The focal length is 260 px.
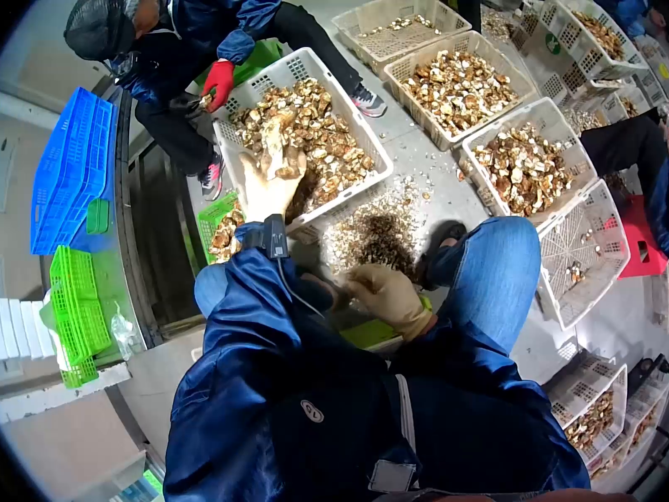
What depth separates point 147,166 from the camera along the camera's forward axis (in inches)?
35.85

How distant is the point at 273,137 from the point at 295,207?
23.5 cm

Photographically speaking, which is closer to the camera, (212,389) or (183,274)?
(212,389)

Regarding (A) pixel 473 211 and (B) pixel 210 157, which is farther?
(B) pixel 210 157

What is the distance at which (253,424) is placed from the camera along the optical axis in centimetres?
17.0

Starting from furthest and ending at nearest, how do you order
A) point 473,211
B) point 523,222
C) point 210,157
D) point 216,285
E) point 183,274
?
point 183,274
point 210,157
point 473,211
point 216,285
point 523,222

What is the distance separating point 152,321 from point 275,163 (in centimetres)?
47.4

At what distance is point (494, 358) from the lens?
0.302m

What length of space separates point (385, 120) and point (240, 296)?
0.778m

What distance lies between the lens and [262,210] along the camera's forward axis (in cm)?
42.3

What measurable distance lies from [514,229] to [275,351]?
0.377 m

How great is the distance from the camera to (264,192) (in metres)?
0.421

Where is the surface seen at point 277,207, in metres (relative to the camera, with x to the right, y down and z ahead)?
(-0.099, -0.075, 0.432)

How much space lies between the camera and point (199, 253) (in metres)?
0.876

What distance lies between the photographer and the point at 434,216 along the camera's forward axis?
31.44 inches

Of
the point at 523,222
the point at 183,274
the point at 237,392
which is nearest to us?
the point at 237,392

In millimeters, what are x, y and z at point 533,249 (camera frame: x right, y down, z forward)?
(295, 1, 299)

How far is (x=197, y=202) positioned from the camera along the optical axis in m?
0.988

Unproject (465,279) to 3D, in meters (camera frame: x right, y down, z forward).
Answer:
(0.210, 0.047, 0.374)

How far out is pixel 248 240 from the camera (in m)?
0.410

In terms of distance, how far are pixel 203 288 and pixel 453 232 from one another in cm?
69.3

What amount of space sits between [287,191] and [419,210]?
0.510 metres

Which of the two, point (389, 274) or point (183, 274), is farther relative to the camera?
point (183, 274)
